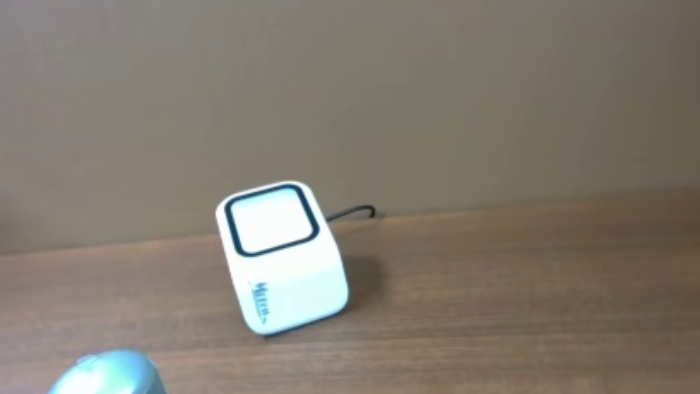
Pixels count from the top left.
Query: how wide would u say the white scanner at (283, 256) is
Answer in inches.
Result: Around 3.5 inches.
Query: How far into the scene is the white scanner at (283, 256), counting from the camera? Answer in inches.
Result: Around 17.8 inches.
